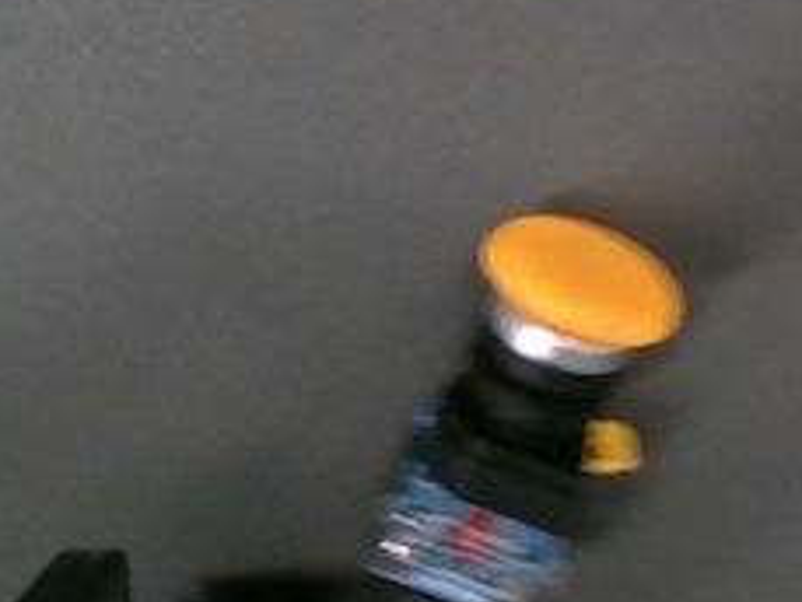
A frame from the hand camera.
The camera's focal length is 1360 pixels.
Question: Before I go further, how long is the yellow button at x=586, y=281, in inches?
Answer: Approximately 1.6 in

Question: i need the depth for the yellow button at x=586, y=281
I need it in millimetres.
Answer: Approximately 255 mm

